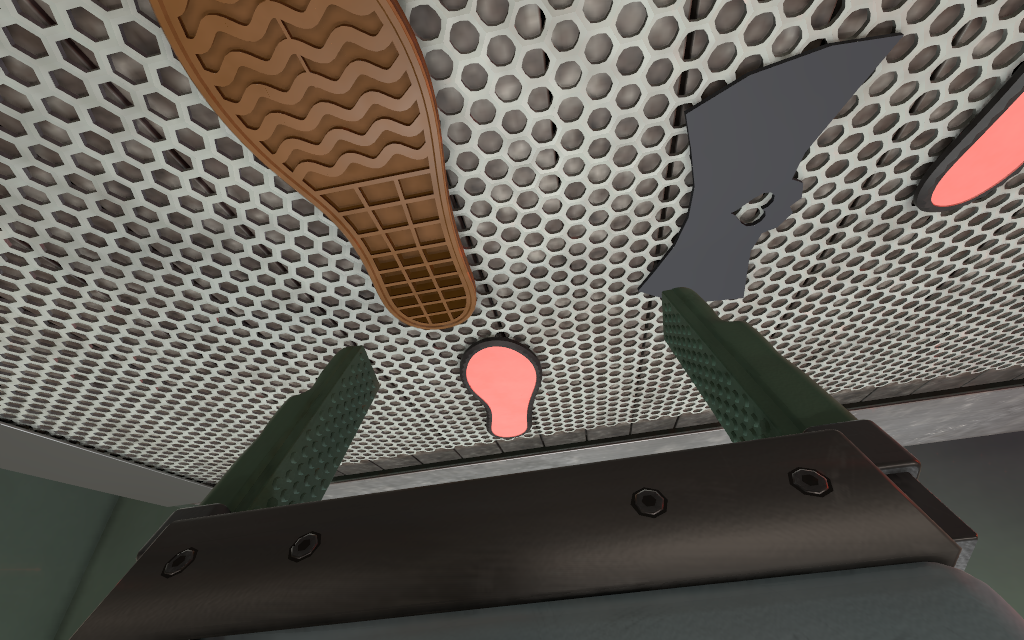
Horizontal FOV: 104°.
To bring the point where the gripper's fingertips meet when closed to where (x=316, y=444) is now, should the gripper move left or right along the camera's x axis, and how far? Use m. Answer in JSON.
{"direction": "left", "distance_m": 0.055}

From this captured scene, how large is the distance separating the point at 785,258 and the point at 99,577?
2100mm

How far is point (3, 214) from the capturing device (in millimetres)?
231

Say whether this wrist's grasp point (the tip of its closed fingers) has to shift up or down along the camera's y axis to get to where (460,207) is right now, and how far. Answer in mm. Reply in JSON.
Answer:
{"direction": "up", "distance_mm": 79}

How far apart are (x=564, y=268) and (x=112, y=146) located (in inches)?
10.43

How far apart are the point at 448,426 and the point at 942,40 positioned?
521mm

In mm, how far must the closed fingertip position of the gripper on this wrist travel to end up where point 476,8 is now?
143

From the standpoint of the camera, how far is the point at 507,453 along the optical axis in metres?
0.64

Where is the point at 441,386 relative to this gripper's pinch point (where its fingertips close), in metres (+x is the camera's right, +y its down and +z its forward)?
(-0.076, 0.064, 0.287)

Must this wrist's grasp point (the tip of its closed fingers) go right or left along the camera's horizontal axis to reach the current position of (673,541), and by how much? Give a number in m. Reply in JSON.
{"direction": "right", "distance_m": 0.020}

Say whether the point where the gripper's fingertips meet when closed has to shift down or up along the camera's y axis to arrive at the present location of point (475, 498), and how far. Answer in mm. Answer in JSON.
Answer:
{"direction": "down", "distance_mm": 19}

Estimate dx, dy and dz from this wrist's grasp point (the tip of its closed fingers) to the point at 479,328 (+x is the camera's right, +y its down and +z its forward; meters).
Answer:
(-0.029, -0.001, 0.205)

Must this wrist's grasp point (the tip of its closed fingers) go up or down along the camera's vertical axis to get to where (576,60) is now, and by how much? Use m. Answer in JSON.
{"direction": "up", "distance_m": 0.129}

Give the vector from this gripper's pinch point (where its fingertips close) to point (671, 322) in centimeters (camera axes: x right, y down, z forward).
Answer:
(5.4, -0.7, -1.6)

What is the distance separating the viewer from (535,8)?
0.573 ft

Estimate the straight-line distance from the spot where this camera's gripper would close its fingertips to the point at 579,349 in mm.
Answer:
258

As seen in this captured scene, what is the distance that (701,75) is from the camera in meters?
0.20

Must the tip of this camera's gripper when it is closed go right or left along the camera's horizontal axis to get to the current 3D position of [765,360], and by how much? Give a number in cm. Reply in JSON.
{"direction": "right", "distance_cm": 6.0}

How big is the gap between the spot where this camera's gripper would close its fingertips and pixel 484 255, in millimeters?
146

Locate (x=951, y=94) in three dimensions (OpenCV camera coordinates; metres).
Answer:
(0.237, -0.121, 0.219)
